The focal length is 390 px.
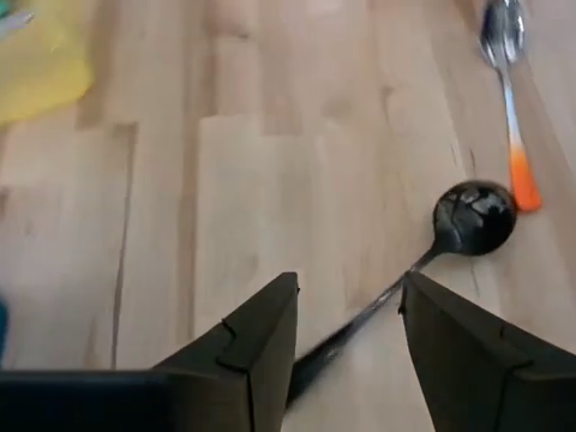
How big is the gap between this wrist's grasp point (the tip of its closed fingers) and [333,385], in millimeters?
122

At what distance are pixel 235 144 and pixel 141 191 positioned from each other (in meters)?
0.069

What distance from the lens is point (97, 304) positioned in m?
0.234

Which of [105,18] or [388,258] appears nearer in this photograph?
[388,258]

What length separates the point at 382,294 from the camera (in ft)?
0.736

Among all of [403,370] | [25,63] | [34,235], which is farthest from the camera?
[25,63]

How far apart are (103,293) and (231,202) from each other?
0.092 meters

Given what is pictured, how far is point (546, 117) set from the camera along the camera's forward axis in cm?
26.5

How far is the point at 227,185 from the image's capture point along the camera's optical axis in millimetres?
259

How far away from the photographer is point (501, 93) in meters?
0.275

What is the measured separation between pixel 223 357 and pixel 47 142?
0.911 feet

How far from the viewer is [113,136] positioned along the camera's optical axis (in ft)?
0.917

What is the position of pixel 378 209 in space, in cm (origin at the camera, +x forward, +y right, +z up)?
(24.6, 5.8, 0.4)

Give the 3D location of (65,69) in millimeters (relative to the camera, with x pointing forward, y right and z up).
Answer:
(305, -167, 111)

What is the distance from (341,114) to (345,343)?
0.156m

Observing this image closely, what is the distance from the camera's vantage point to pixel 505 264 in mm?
226

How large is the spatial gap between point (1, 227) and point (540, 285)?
33.4cm

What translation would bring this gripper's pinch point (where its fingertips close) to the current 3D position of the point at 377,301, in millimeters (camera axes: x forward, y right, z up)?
(114, 34, -30)

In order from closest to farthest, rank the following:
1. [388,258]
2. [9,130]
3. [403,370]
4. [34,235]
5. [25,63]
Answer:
[403,370]
[388,258]
[34,235]
[9,130]
[25,63]

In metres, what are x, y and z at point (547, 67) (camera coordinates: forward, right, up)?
(0.281, 0.199, 0.114)

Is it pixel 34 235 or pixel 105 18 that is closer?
pixel 34 235

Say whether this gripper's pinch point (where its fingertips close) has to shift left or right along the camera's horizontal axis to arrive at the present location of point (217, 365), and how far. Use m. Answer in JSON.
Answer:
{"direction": "left", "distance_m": 0.029}

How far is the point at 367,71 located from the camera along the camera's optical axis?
0.290m

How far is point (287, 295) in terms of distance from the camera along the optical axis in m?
0.089

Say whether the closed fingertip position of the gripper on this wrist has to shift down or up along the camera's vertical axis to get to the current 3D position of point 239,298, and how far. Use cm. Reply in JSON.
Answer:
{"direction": "down", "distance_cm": 2.8}

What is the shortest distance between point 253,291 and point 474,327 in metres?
0.172

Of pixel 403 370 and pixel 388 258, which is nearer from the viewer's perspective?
pixel 403 370
